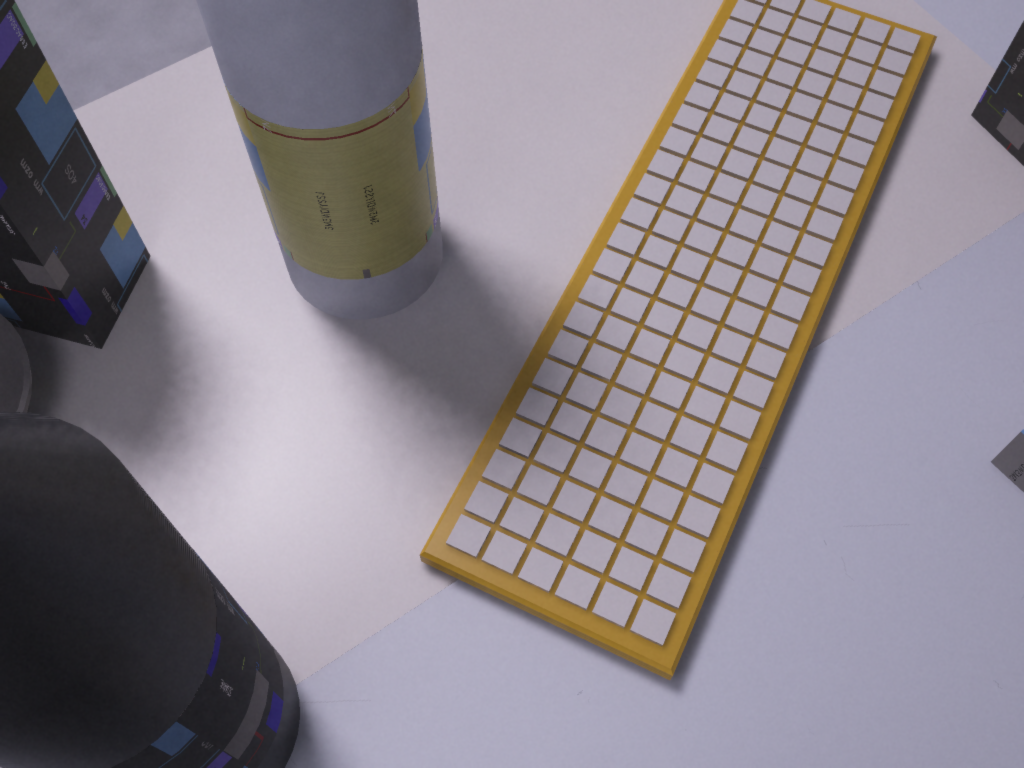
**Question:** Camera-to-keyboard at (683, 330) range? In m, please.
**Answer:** Roughly 0.56 m.

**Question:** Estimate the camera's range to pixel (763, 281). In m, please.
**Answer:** Roughly 0.58 m from the viewpoint.

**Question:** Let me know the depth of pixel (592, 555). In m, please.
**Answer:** 0.51 m from the camera.

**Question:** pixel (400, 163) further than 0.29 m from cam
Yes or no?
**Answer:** yes

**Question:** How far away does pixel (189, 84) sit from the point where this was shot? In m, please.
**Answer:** 0.66 m or so.

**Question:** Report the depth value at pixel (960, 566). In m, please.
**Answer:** It's 0.52 m away.

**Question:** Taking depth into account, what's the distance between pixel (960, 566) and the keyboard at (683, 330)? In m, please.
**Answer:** About 0.18 m, straight-line.

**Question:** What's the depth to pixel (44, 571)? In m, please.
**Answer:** The depth is 0.26 m.

